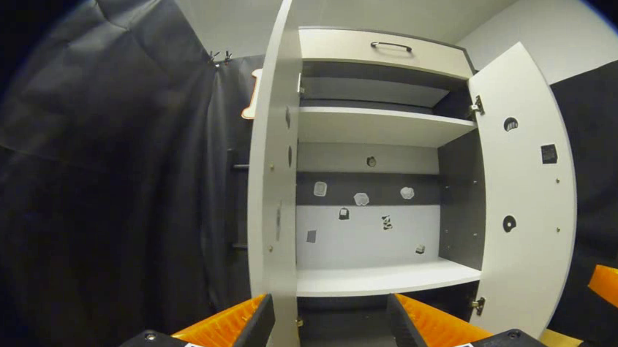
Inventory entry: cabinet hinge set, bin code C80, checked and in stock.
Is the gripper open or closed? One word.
Open
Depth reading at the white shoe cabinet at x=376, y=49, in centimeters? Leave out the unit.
47.0
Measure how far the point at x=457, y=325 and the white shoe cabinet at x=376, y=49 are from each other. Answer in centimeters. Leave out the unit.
58.7
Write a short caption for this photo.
A gripper faces a cabinet with its doors open and small stickers scattered inside.
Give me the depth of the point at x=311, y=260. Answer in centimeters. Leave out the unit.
73.7
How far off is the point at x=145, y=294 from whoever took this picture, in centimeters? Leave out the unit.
53.5
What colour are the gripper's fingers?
Orange
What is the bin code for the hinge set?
The bin code for the hinge set is C80.
